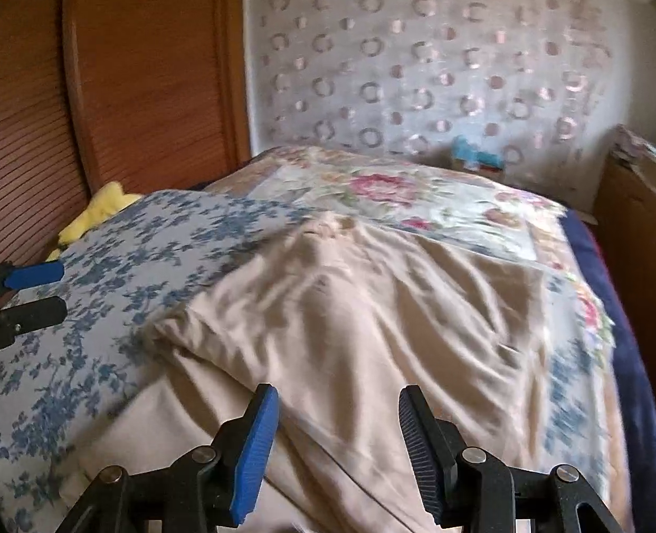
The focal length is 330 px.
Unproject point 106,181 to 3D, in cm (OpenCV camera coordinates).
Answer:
(-59.7, -25.5, 75.9)

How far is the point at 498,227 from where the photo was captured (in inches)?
42.13

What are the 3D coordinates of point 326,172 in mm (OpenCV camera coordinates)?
(-8, -397, 1395)

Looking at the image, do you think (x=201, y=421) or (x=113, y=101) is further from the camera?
(x=113, y=101)

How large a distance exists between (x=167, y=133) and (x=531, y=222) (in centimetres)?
131.1

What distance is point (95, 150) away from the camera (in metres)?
0.692

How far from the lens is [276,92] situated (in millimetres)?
2060

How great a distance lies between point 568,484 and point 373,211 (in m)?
1.107

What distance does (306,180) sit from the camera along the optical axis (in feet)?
4.334

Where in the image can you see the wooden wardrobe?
(25,110)

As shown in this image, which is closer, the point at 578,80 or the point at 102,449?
the point at 102,449

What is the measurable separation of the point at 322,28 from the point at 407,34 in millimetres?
504

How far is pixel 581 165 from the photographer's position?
1.616 metres

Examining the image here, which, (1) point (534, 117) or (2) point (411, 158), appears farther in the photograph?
(2) point (411, 158)

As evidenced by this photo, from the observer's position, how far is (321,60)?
6.063 feet

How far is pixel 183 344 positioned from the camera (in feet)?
0.675

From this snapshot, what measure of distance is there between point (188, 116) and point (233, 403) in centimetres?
112.2

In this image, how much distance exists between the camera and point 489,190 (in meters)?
1.334
